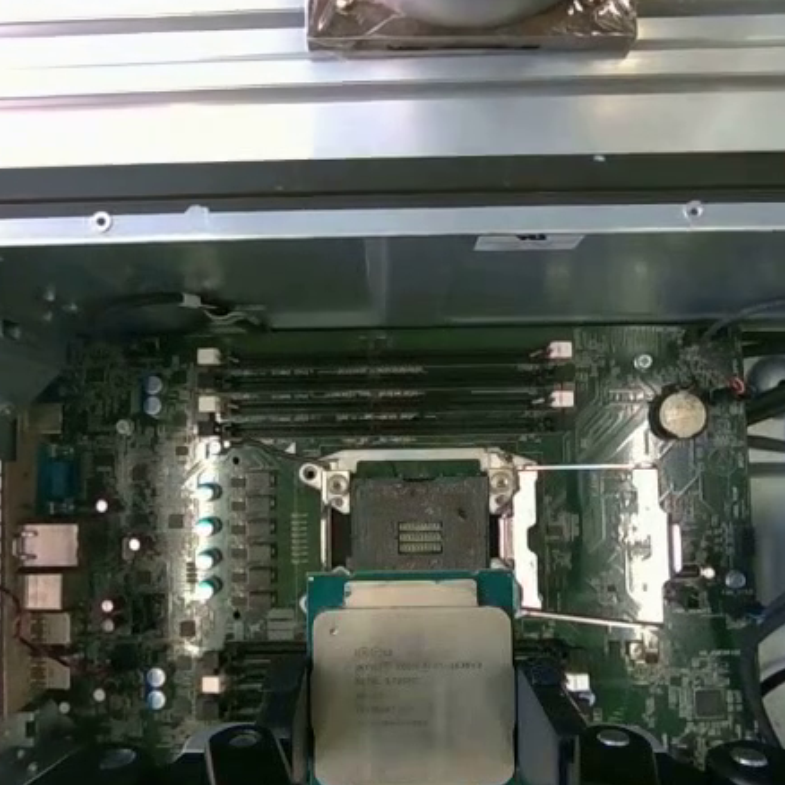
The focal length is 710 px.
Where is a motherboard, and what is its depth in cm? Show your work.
Pixel: (230, 466)
Opposite edges: (24, 543), (750, 543)
Span in the image = 750 - 24 = 726 px
Physical span: about 30.0 cm
Distance from the camera = focal length * physical span / span in the image = 710 * 30.0 / 726 = 29.3 cm
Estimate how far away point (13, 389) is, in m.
0.248
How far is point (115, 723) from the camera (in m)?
0.303
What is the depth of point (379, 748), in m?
0.151
